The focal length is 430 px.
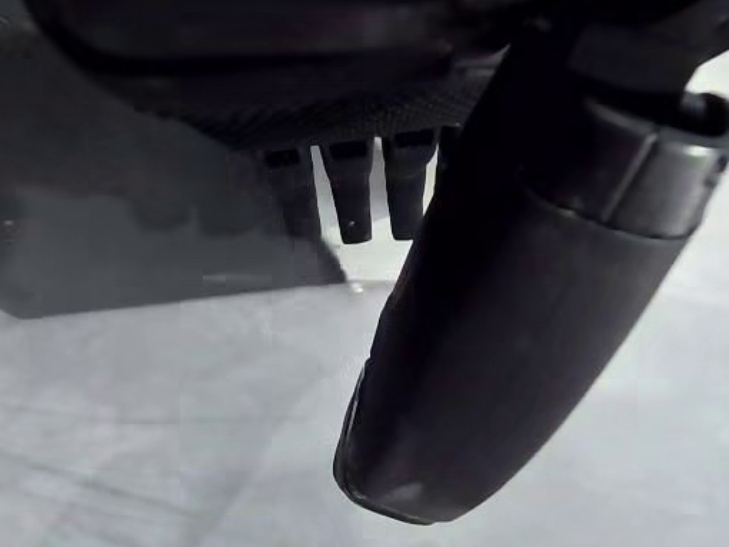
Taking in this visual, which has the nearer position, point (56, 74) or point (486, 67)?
point (486, 67)

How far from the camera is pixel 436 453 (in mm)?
69

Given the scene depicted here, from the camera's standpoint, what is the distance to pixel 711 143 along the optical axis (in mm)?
40

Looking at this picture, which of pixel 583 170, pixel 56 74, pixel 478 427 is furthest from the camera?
pixel 56 74

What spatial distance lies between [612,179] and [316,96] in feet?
0.129

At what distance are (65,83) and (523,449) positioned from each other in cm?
13.6

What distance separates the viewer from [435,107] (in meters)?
0.072

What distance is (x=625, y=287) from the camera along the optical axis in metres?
0.049

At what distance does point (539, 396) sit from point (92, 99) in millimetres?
129

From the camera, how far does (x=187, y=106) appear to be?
66 millimetres

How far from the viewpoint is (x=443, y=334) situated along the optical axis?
0.195 ft

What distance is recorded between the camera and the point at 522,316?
5.3cm

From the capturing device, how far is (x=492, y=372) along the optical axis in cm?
6.0

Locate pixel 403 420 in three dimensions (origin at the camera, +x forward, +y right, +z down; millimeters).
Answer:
(69, 6, 23)

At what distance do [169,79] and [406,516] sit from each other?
0.086 meters

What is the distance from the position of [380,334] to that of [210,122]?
0.044 metres

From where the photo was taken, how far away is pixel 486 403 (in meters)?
0.063

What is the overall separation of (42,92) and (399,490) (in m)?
0.132

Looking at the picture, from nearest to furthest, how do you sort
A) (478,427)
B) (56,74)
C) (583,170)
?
(583,170) → (478,427) → (56,74)

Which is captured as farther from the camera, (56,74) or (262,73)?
(56,74)

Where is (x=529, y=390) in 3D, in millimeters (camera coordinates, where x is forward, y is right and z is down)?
(60, 23, 17)

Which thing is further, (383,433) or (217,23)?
(383,433)

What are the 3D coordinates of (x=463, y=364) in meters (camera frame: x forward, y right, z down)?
(0.061, 0.014, 0.013)
